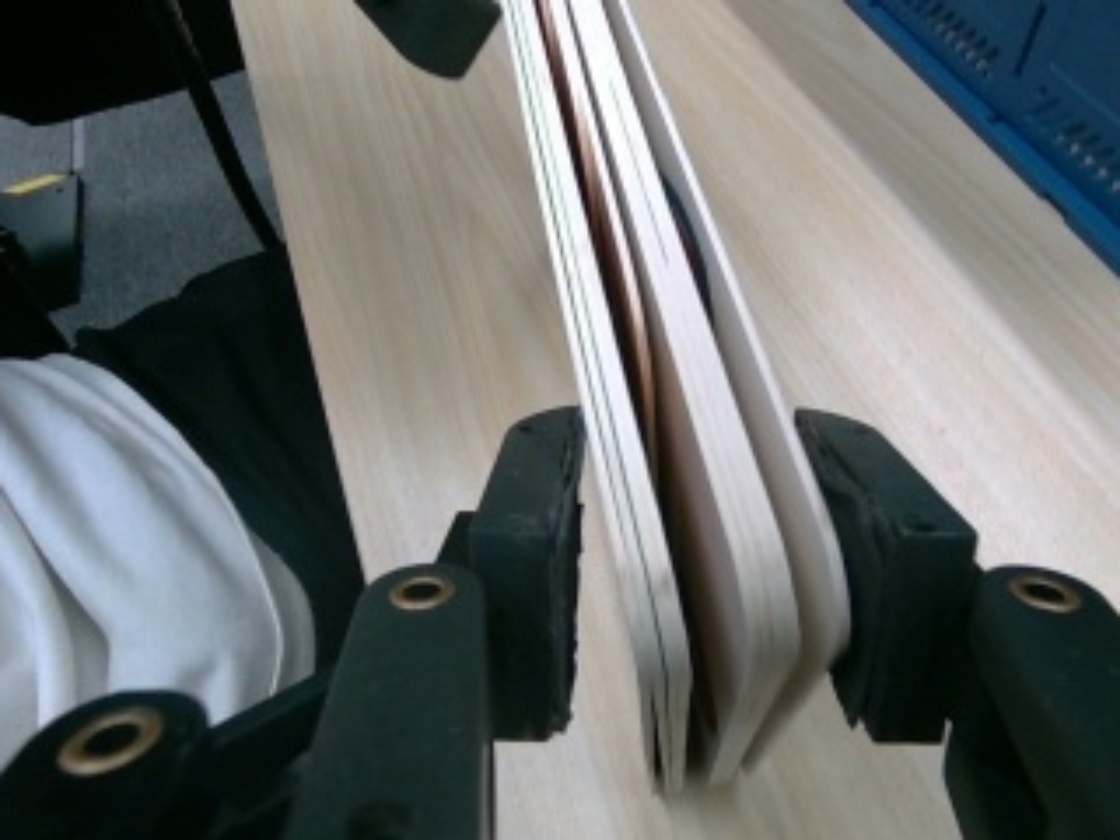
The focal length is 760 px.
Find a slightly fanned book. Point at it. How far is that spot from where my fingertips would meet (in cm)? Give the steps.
Where the fingertips would meet: at (678, 462), depth ≈ 11.2 cm
Slightly fanned book: at (708, 495), depth ≈ 8.2 cm
Forward = object depth - fingertip depth = 8.2 - 11.2 = -3.0 cm
Right of the fingertips ≈ 0.1 cm
Down from the fingertips ≈ 0.2 cm
Straight-line distance = √(forward² + right² + down²) = √((-3.0)² + 0.1² + 0.2²) = 3.0 cm
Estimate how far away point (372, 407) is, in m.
0.239
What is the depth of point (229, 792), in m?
0.061
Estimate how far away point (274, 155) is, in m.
0.311
